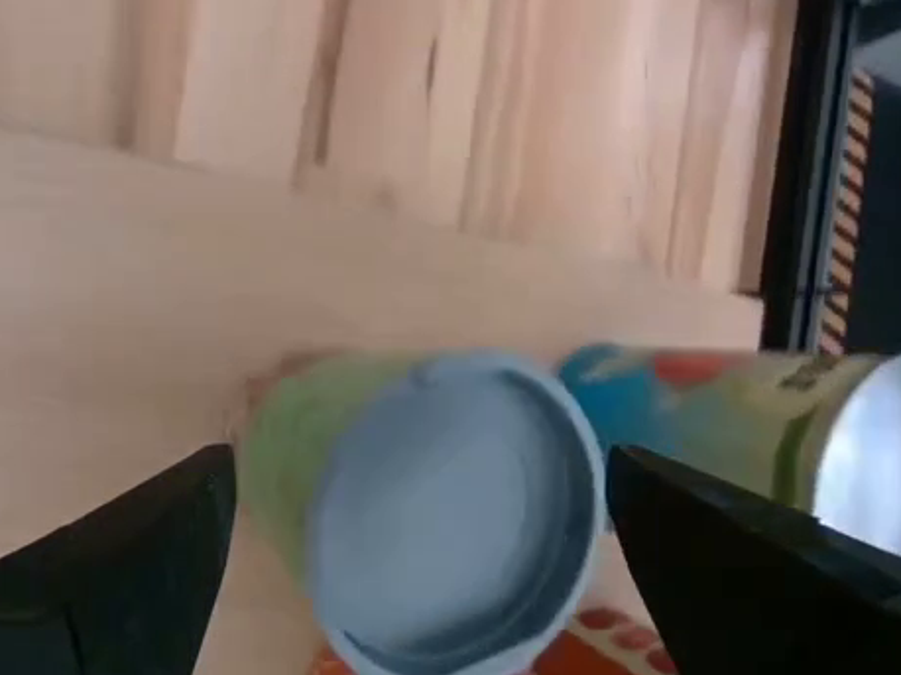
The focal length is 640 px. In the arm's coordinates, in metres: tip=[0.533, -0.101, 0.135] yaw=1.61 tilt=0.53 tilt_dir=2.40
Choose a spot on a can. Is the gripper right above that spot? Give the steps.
Can: pixel (840, 433)
Going straight down, the gripper lands at: (410, 459)
Error right in the image ≈ 0.099 m
Error up in the image ≈ 0.002 m
Image right, in the arm's axes = (cos(yaw), sin(yaw)) = (cos(1.61), sin(1.61)) = (-0.039, 0.999)
Image up, in the arm's axes = (-sin(yaw), cos(yaw)) = (-0.999, -0.039)
Move = error right * image right + error up * image up = 0.099 * (-0.039, 0.999) + 0.002 * (-0.999, -0.039) = (-0.006, 0.099) m
New position = tip + move = (0.533, -0.101) + (-0.006, 0.099) = (0.527, -0.002) m
Distance to move = sqrt((-0.006)^2 + 0.099^2) = 0.099 m
Lined up (within 0.02 m)? 0.099 >= 0.02, so no
